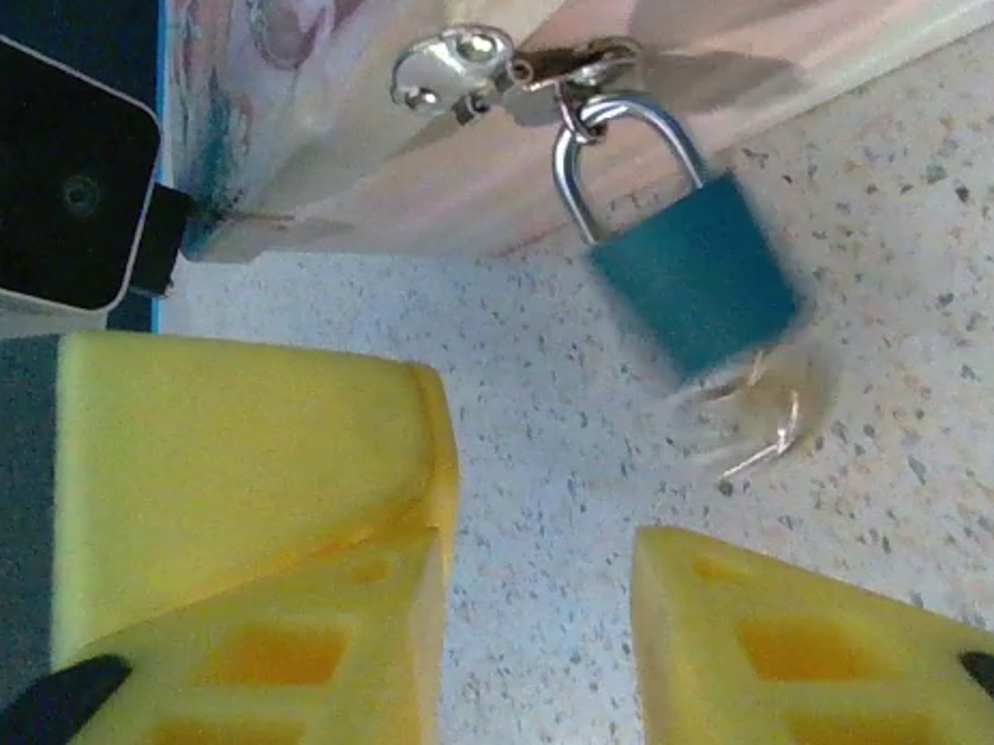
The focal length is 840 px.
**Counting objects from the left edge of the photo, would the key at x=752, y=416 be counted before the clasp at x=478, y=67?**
no

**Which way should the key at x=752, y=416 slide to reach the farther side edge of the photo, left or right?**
left

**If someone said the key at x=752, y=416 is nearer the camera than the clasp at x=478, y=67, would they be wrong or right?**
wrong

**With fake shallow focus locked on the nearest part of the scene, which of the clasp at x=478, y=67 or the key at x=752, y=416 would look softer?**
the key

